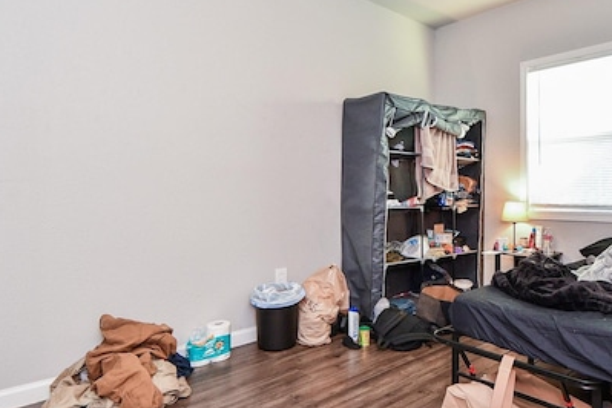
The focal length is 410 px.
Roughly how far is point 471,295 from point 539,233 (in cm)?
185

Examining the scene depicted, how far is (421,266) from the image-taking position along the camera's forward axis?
374cm

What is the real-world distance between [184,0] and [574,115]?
10.9 feet

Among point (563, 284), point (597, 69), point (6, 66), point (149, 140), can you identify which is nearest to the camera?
point (563, 284)

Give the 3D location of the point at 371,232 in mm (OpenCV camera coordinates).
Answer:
(542, 222, 3275)

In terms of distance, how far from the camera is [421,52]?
4.37 metres

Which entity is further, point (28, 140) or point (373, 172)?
point (373, 172)

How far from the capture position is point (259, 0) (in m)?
3.20

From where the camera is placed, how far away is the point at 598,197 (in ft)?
10.8

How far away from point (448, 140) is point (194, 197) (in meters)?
2.29

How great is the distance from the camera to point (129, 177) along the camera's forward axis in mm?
2720

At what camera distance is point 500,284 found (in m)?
2.26

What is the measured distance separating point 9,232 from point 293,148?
188 centimetres

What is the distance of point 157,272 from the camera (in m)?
2.83

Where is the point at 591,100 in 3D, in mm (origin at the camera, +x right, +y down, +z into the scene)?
(2489, -901, 3329)

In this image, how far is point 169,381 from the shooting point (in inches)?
95.7

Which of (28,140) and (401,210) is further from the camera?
(401,210)

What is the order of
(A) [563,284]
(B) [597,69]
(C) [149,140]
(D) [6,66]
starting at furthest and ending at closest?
(B) [597,69]
(C) [149,140]
(D) [6,66]
(A) [563,284]

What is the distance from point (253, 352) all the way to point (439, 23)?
379 centimetres

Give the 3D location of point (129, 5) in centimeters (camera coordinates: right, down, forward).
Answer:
(-109, -125, 269)

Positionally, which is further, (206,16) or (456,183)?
(456,183)

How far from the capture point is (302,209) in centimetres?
346

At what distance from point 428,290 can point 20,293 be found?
2750 mm
